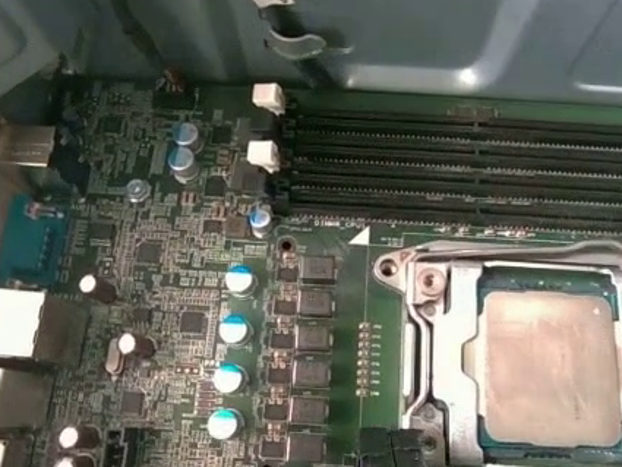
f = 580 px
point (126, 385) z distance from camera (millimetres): 173
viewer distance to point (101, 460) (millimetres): 157
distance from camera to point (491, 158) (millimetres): 187
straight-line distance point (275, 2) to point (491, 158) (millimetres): 83
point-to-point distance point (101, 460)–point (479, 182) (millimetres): 137
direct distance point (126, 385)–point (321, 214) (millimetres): 77
